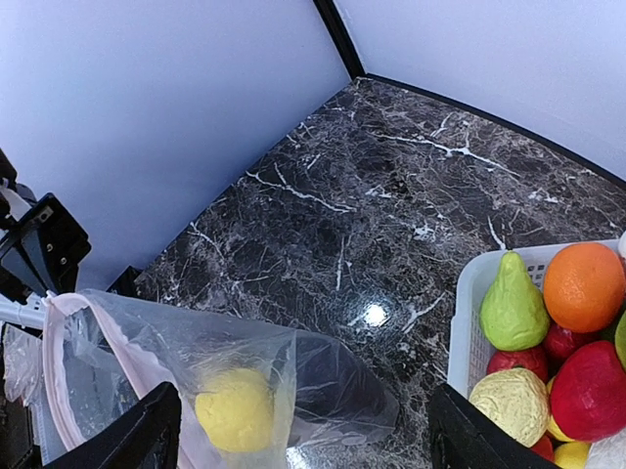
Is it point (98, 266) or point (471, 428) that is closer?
point (471, 428)

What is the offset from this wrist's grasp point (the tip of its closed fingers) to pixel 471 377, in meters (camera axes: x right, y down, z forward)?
(0.141, 0.068, 0.146)

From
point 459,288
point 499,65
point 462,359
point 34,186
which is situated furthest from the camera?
point 34,186

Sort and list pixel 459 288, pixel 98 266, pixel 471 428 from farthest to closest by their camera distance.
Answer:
1. pixel 98 266
2. pixel 459 288
3. pixel 471 428

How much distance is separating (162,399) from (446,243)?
1.330 feet

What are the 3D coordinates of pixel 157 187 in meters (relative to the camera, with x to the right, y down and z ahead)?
(-0.303, -0.099, 0.647)

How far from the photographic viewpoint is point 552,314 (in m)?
0.217

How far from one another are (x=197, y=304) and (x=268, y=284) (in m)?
0.145

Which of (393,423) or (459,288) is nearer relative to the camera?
(459,288)

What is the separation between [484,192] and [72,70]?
2.290ft

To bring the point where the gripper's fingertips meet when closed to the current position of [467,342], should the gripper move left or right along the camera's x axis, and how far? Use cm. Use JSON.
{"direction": "right", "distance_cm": 13.7}

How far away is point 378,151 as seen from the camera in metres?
0.558

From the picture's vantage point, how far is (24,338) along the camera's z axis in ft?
2.006

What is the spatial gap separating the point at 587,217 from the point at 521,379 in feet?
0.927

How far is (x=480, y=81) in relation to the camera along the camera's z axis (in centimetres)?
47.1

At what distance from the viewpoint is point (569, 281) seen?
0.199 m

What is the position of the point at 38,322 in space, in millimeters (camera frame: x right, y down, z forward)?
(-433, 144, 415)

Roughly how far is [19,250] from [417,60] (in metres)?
0.676

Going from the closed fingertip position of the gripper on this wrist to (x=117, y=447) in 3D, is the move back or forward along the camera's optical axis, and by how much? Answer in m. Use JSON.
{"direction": "back", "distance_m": 0.037}

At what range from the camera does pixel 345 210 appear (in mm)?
521

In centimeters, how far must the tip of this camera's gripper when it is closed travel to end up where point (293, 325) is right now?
36.7

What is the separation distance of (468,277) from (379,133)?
1.242 feet

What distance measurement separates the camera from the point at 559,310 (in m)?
0.206

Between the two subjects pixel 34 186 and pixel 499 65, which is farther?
pixel 34 186

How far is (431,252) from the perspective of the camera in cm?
41.8

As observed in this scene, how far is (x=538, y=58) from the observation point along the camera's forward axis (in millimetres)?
340

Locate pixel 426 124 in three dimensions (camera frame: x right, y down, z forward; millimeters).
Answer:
(217, -194, 542)
